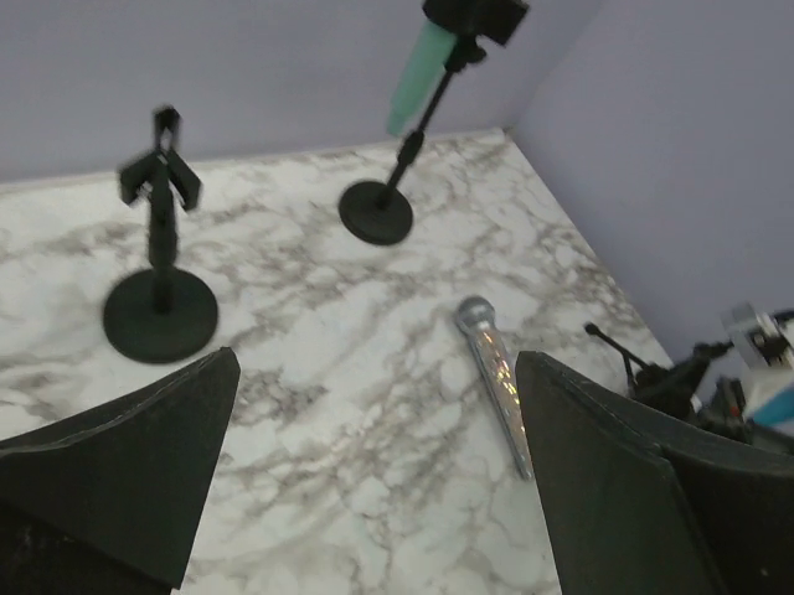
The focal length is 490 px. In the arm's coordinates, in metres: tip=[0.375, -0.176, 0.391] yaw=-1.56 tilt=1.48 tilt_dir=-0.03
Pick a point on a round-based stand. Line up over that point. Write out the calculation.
Round-based stand: pixel (144, 335)
Where the gripper would land: (235, 536)
Gap right in the picture ≈ -0.119 m
Gap up in the picture ≈ 0.169 m
Picture right, in the arm's axes = (cos(yaw), sin(yaw)) = (cos(-1.56), sin(-1.56)) = (0.011, -1.000)
Picture up, in the arm's axes = (-sin(yaw), cos(yaw)) = (1.000, 0.011)
Move = gap right × picture right + gap up × picture up = -0.119 × (0.011, -1.000) + 0.169 × (1.000, 0.011) = (0.168, 0.121) m
Goal = tip + move = (0.375, -0.176) + (0.168, 0.121) = (0.543, -0.055) m
Length of the move = √(0.168² + 0.121²) = 0.207 m
Lined up already (within 0.02 m)? 0.207 ≥ 0.02, so no
